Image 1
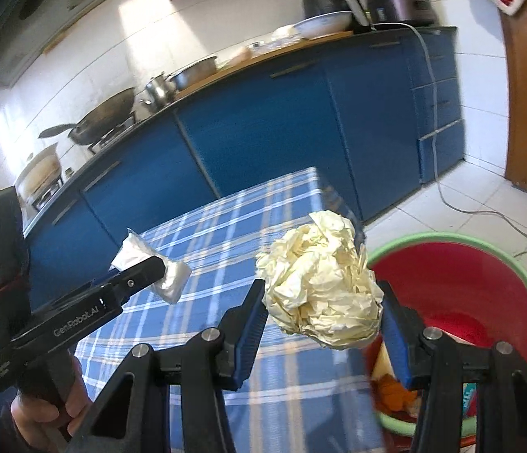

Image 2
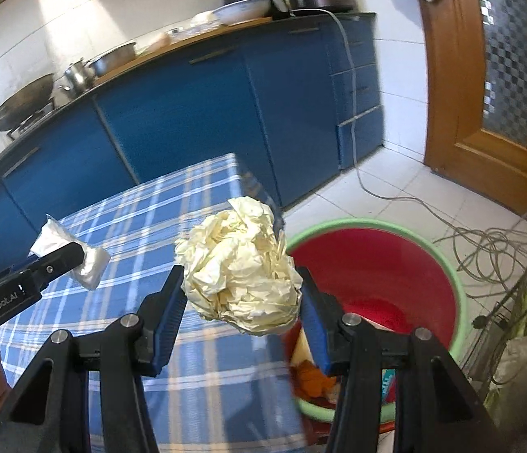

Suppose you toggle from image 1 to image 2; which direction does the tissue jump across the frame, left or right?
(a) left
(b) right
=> a
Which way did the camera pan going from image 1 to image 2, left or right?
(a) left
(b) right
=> b
